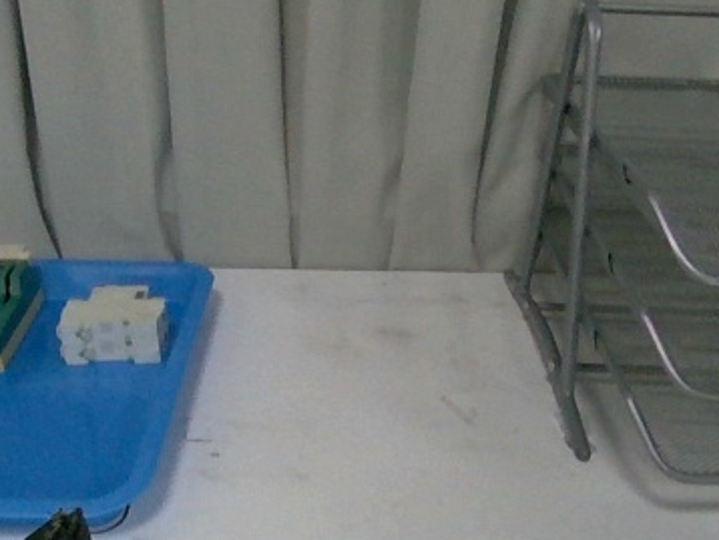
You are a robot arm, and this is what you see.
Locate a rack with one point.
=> (573, 261)
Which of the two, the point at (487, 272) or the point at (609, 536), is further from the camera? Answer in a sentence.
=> Of the two, the point at (487, 272) and the point at (609, 536), the farther is the point at (487, 272).
